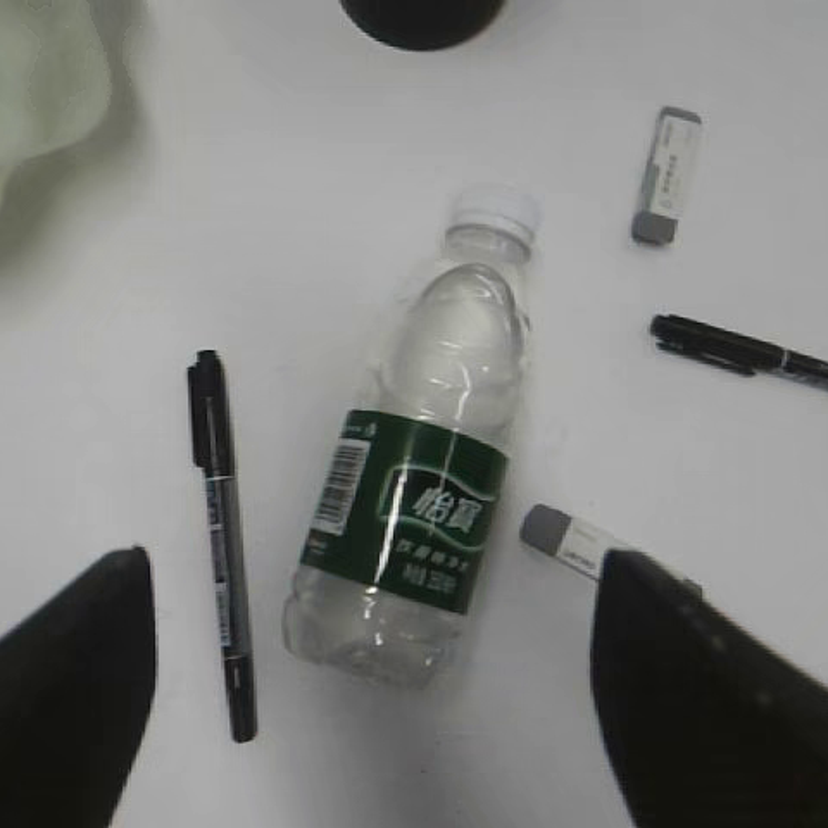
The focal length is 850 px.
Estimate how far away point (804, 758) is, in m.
0.070
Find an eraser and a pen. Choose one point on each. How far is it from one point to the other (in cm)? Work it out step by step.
Eraser: at (575, 540), depth ≈ 30.6 cm
Pen: at (218, 537), depth ≈ 30.5 cm
Offset in the image plane ≈ 12.8 cm
Depth offset = 30.6 - 30.5 = 0.1 cm
Total distance = sqrt(offset in the image plane^2 + depth offset^2) = sqrt(12.8^2 + 0.1^2) = 12.8 cm
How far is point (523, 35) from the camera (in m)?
0.363
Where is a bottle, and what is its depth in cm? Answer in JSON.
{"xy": [430, 468], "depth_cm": 26.3}
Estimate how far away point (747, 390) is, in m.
0.329
